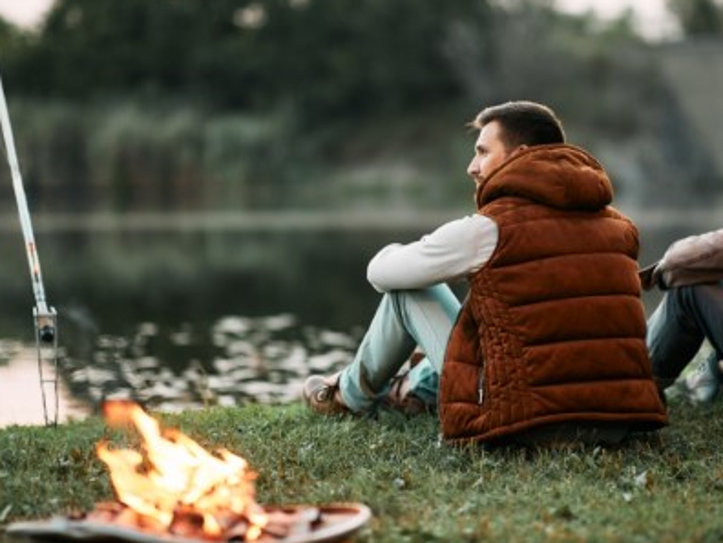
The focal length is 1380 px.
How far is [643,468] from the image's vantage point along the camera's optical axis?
4806 millimetres

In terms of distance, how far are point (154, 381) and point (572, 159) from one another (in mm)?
5059

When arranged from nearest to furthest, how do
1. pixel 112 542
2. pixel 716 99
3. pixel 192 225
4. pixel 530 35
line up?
pixel 112 542 → pixel 192 225 → pixel 716 99 → pixel 530 35

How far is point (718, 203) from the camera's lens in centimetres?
3438

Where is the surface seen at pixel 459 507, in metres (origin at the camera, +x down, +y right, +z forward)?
(0.73, 0.30, 4.30)

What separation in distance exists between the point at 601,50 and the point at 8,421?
47620mm

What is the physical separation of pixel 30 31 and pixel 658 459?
52066 millimetres

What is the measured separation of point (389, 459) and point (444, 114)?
5001 centimetres

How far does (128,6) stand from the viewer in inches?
2125

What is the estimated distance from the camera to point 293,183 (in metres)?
43.2

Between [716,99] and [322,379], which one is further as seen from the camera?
[716,99]

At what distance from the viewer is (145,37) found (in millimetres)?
54376

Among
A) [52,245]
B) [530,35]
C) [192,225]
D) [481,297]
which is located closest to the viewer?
[481,297]

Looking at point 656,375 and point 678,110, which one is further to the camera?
point 678,110

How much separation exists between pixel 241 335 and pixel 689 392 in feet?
19.6

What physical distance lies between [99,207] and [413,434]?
1202 inches

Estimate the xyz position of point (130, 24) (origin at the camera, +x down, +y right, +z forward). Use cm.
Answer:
(-958, -897, 5428)

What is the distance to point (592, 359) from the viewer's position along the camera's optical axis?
476cm

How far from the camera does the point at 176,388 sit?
8.95 meters

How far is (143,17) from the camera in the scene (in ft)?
180

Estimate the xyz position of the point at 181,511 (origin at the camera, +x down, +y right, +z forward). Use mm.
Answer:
(625, -469, 3643)

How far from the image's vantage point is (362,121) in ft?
182

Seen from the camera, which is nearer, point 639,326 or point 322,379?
point 639,326
